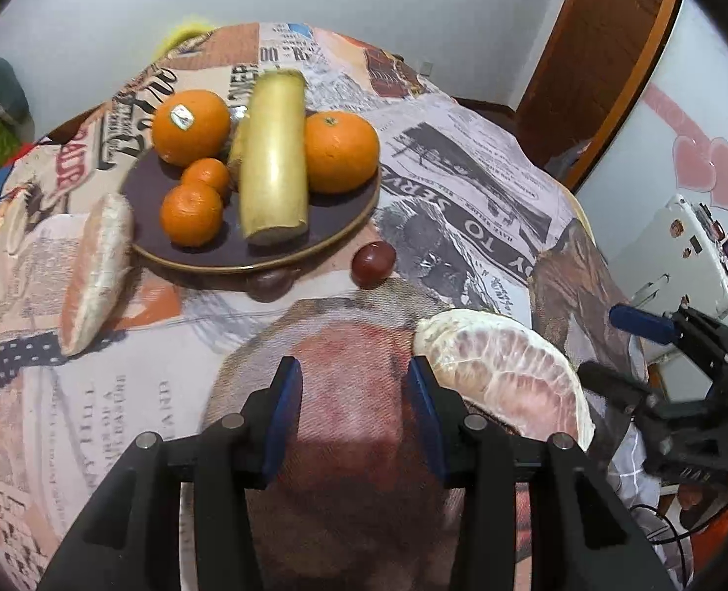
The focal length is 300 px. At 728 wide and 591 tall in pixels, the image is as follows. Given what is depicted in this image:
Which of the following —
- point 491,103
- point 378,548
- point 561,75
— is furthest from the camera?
point 491,103

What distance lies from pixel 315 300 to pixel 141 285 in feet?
0.34

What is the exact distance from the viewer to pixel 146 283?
5.50 inches

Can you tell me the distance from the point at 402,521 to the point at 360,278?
0.385ft

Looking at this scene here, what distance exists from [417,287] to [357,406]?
0.07 m

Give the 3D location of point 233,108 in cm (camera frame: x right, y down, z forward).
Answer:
(-15.1, -21.6, 27.8)

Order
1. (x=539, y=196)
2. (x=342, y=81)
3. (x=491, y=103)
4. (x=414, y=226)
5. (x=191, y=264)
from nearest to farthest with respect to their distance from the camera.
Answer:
(x=191, y=264)
(x=414, y=226)
(x=539, y=196)
(x=342, y=81)
(x=491, y=103)

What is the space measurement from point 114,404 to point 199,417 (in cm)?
4.8

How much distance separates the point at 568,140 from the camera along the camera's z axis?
1473 millimetres

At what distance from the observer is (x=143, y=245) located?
5.30 inches

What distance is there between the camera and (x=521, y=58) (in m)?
1.42

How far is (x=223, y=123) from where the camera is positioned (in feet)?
0.58

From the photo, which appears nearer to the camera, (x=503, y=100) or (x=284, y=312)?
(x=284, y=312)

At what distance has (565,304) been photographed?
18.6cm

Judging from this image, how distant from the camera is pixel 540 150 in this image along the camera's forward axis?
1.65 metres

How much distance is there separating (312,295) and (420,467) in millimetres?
98

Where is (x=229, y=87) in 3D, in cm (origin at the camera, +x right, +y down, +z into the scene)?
(-18.1, -28.1, 30.8)

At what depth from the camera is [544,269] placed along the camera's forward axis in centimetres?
19.9

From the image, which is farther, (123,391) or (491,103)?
(491,103)

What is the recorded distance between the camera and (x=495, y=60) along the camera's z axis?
4.636 feet

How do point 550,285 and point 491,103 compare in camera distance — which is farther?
point 491,103

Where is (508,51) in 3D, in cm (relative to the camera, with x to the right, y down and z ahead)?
(98.1, -162.0, 135.0)

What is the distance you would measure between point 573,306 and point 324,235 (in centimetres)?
19.2
